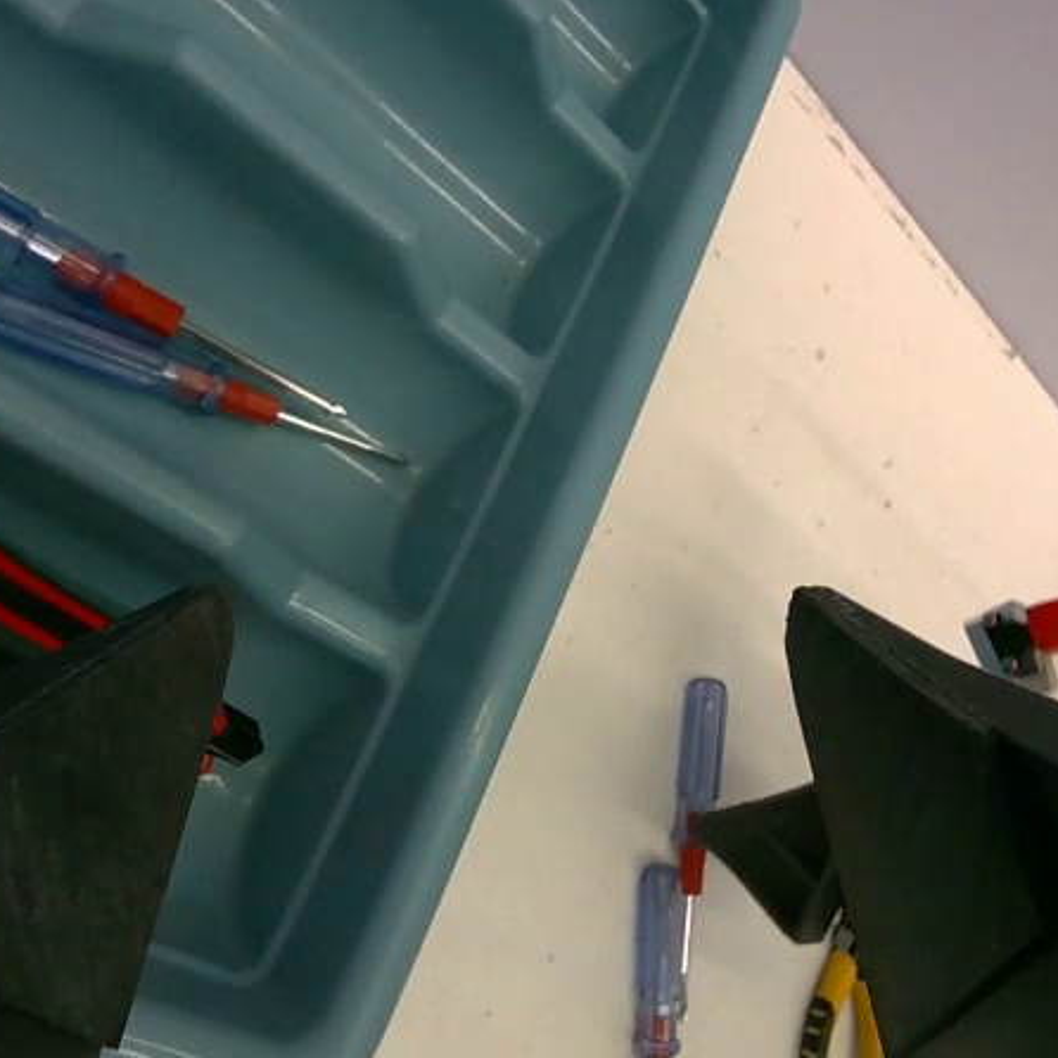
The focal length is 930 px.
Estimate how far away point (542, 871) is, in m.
0.41
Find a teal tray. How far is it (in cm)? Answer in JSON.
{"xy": [423, 157], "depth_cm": 39.3}
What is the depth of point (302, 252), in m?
0.33
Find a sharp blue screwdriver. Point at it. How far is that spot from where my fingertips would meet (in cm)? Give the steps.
Where the fingertips would meet: at (505, 603), depth ≈ 14.9 cm
Sharp blue screwdriver: at (703, 736), depth ≈ 45.5 cm
Forward = object depth − fingertip depth = 45.5 − 14.9 = 30.6 cm
Right of the fingertips ≈ 8.5 cm
Down from the fingertips ≈ 9.9 cm
Total distance = √(forward² + right² + down²) = √(30.6² + 8.5² + 9.9²) = 33.3 cm
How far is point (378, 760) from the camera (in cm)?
30.3
